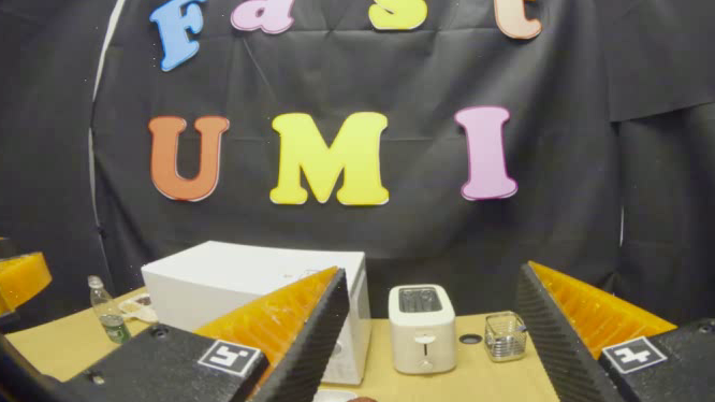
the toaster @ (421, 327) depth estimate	60 centimeters.
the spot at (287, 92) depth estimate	103 centimeters.
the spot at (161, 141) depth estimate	106 centimeters.
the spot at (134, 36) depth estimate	105 centimeters.
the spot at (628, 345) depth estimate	6 centimeters.
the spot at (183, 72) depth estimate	104 centimeters.
